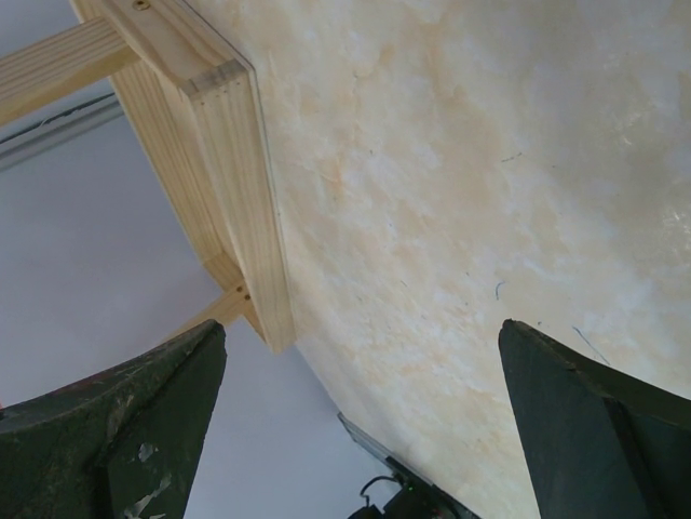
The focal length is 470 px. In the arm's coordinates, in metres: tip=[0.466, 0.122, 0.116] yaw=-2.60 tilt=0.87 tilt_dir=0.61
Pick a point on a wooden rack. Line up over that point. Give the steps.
Wooden rack: pixel (144, 42)
Going straight down, the gripper lands at: (551, 192)
Error right in the image ≈ -0.304 m
Error up in the image ≈ -0.044 m, ignoring height (the point only appears above the landing spot because of the viewpoint)
Image right, in the arm's axes = (cos(yaw), sin(yaw)) = (cos(-2.60), sin(-2.60)) = (-0.857, -0.516)
Image up, in the arm's axes = (-sin(yaw), cos(yaw)) = (0.516, -0.857)
Move = error right * image right + error up * image up = -0.304 * (-0.857, -0.516) + (-0.044) * (0.516, -0.857) = (0.238, 0.195) m
Goal = tip + move = (0.466, 0.122) + (0.238, 0.195) = (0.704, 0.317) m
Distance to move = sqrt(0.238^2 + 0.195^2) = 0.308 m
Lined up before moving (within 0.02 m)? 0.308 >= 0.02, so no
